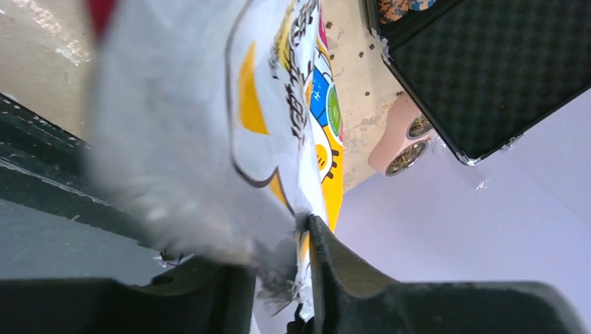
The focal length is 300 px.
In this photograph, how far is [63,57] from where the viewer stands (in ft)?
0.887

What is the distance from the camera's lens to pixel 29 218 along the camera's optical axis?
0.379m

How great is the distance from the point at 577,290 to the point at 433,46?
696 mm

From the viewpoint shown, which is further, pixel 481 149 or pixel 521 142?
pixel 521 142

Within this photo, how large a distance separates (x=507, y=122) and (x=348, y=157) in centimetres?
36.1

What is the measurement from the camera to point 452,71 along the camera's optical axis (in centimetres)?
42.0

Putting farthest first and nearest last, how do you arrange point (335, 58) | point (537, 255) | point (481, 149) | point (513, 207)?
point (513, 207)
point (537, 255)
point (335, 58)
point (481, 149)

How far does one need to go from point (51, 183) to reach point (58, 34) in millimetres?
189

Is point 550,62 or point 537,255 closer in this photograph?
point 550,62

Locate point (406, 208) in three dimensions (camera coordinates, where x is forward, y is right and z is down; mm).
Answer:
(853, 304, 111)

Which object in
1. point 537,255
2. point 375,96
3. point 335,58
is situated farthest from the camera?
point 537,255

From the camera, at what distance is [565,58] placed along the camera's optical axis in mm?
404

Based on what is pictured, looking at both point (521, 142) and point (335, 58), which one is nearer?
point (335, 58)

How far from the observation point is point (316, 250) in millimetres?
99

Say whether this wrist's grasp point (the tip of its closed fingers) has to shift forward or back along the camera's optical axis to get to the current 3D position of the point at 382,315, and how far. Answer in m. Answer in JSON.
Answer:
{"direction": "back", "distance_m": 0.114}

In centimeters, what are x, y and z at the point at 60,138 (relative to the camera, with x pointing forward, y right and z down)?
(32.5, -26.4, -3.4)

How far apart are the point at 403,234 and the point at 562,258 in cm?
37.0

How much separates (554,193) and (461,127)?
0.581m

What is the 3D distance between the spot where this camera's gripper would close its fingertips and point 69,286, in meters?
0.117

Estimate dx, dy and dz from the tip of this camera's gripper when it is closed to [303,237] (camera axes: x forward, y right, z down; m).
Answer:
(-0.016, 0.009, 0.006)

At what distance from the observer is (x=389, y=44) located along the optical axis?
41.8cm

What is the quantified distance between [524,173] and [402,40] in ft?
2.131

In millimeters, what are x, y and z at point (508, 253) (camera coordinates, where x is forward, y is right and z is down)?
(750, 527, 213)

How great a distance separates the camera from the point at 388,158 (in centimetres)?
74.1

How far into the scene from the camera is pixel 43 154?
1.076 feet

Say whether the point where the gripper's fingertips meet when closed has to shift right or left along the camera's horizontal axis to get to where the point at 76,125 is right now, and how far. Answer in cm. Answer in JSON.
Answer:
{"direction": "left", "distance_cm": 23.8}

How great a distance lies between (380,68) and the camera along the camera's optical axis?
521mm
